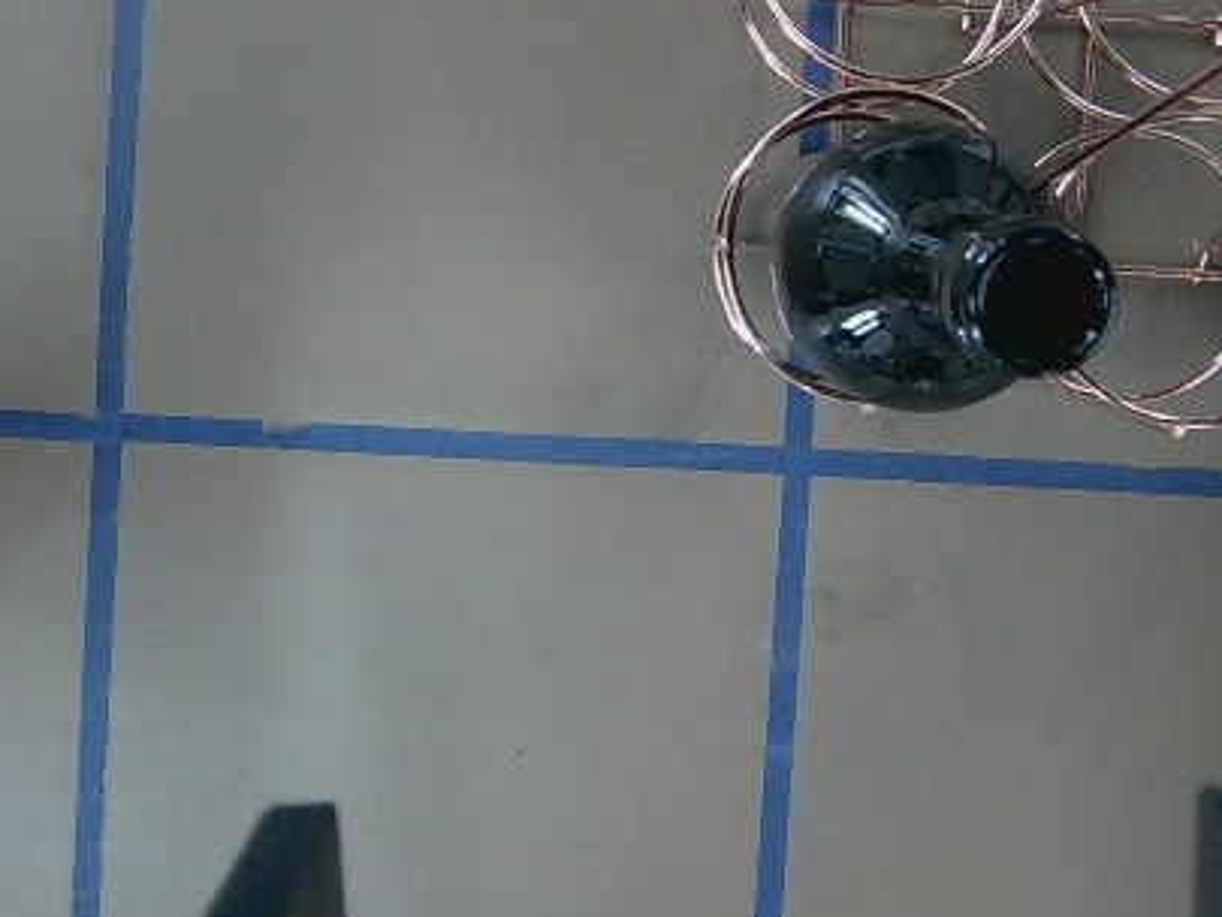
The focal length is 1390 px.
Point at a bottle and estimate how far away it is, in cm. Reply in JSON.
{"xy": [939, 282], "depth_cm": 25.6}
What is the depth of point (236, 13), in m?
0.488
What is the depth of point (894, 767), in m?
0.496
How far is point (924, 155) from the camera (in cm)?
33.3
